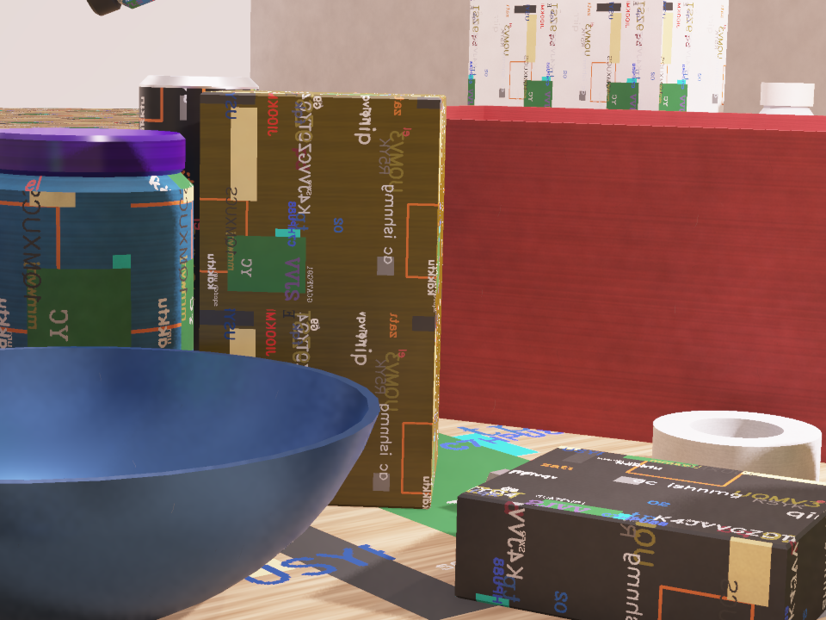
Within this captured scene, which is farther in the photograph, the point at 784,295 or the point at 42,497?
the point at 784,295

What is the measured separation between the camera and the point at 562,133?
0.61 metres

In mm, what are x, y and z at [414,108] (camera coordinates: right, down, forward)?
(0, -62, 493)

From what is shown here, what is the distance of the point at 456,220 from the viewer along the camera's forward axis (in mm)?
634

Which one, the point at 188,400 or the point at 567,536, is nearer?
the point at 567,536

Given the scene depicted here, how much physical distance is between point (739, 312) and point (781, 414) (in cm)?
4.1

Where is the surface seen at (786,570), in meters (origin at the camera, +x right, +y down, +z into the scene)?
(0.089, 0.062, 0.381)

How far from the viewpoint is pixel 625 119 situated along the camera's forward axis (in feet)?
2.97

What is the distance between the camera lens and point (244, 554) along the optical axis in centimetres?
37.9

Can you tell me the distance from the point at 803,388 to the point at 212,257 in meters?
0.23

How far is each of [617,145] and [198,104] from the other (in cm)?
19.3

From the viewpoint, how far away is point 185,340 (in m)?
0.61

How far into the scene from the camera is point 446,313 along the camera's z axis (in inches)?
25.23

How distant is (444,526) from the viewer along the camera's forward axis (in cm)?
49.3

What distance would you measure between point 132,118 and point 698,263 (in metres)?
4.01

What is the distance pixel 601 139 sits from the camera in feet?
1.99

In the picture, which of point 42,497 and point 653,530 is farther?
point 653,530
